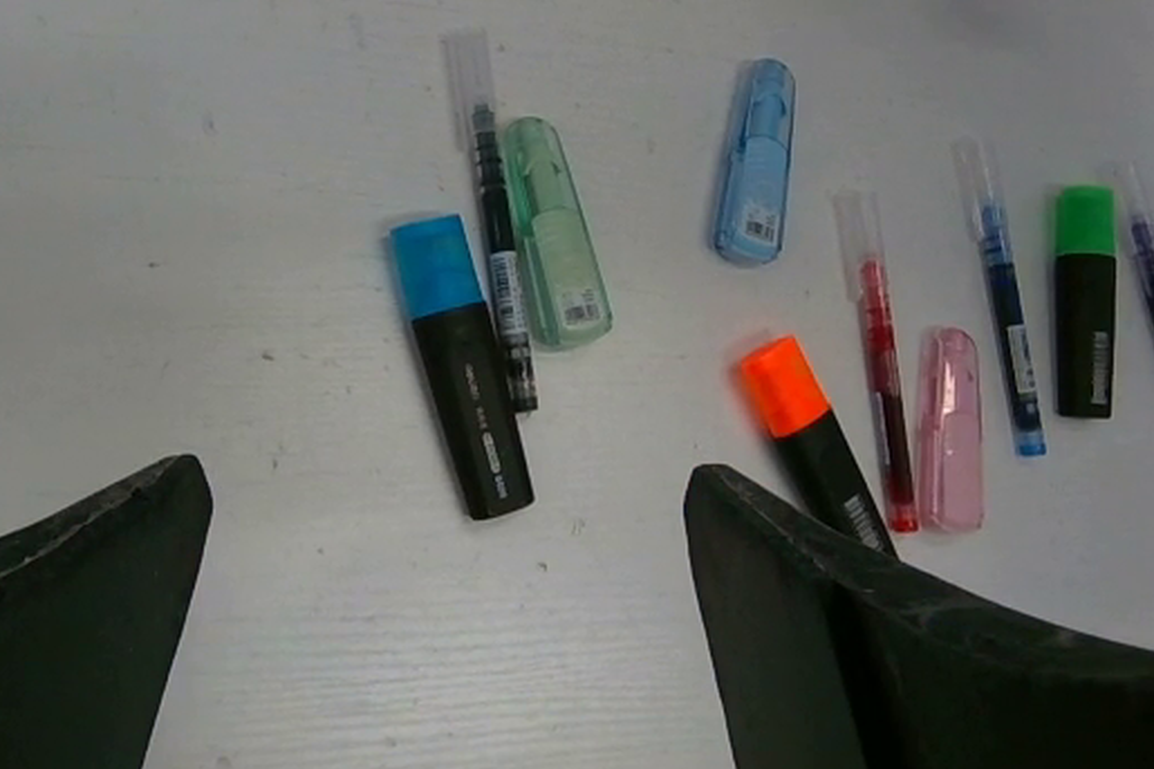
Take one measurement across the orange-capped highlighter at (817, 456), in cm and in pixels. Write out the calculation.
True size ≈ 2.5 cm
Edges: (786, 472), (846, 442)
Size in the image = √((846 - 786)² + (472 - 442)²) = 67 px
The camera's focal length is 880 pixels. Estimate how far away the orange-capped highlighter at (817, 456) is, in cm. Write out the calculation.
Distance from the camera = focal length × true size / size in the image = 880 × 2.5 / 67 = 32.8 cm
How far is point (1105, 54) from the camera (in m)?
0.424
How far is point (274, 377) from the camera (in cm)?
29.5
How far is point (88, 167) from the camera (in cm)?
28.4
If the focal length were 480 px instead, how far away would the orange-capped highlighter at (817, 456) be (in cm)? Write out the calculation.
Distance from the camera = focal length × true size / size in the image = 480 × 2.5 / 67 = 17.9 cm
